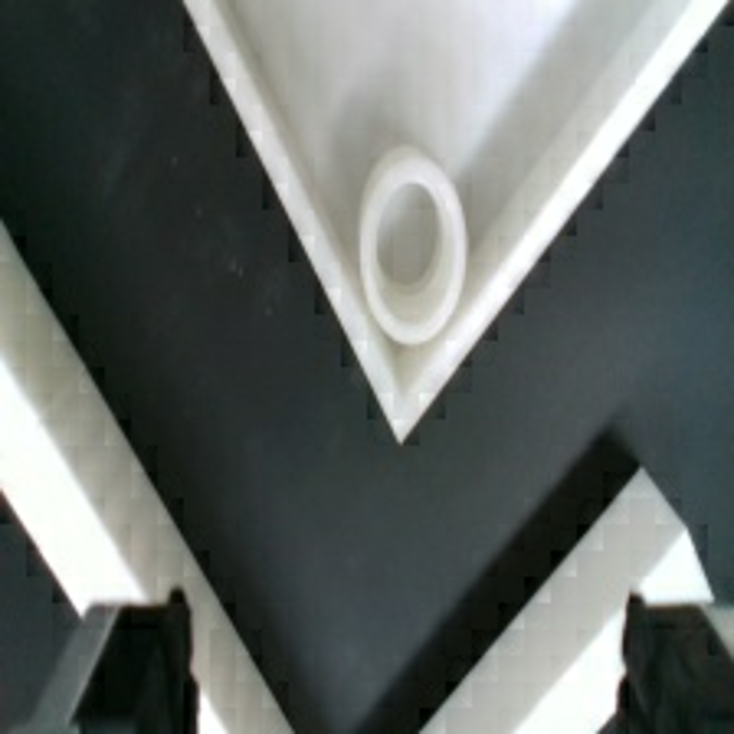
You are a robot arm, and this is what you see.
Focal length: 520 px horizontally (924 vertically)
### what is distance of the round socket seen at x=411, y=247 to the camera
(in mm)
Approximately 183 mm.

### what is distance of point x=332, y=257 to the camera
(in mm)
Approximately 154 mm.

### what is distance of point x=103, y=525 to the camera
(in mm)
Approximately 170 mm.

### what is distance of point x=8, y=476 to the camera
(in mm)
Approximately 167 mm.

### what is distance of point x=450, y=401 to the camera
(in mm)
Approximately 196 mm.

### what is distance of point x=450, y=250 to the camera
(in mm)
Approximately 163 mm.

